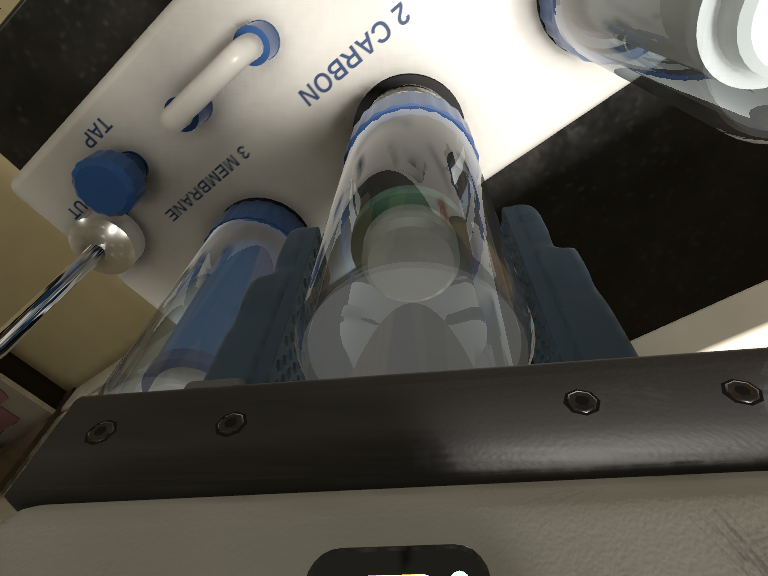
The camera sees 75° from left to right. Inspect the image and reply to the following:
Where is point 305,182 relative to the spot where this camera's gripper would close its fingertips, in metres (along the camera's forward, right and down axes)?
(0.121, -0.054, -0.046)

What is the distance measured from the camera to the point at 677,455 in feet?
0.197

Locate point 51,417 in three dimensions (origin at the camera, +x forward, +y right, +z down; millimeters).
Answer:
(1557, -1037, 404)

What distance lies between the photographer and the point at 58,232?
1.345 meters

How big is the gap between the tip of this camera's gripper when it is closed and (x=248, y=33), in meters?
0.135

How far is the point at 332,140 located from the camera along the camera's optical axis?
0.271m

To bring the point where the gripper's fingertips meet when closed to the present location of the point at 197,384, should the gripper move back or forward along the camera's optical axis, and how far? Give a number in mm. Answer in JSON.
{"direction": "back", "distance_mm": 66}

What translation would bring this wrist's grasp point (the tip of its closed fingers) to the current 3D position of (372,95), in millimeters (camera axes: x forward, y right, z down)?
(90, -15, -83)

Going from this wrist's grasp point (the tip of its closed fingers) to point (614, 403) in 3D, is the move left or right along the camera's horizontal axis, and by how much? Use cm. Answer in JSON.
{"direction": "right", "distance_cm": 2.2}

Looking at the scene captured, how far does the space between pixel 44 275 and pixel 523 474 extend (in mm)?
1682

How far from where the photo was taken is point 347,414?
2.86 inches

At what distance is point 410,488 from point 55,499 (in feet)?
0.160

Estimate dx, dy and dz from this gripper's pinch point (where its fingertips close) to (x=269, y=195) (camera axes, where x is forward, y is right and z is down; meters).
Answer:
(0.126, -0.075, -0.039)

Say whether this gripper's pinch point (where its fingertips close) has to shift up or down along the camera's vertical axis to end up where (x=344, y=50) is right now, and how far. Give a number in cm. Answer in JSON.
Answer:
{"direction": "up", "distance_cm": 10.3}

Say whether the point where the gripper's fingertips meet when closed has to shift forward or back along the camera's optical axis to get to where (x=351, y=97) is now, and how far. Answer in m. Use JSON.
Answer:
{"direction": "forward", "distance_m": 0.095}

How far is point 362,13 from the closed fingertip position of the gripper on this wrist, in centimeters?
13.9

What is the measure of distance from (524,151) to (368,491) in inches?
9.65

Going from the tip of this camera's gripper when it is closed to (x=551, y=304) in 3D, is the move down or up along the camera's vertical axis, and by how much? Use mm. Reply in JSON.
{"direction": "down", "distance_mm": 18}

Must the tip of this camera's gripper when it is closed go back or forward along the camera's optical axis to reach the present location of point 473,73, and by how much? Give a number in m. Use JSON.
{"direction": "forward", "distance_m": 0.087}

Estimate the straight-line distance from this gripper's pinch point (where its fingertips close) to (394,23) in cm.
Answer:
13.5
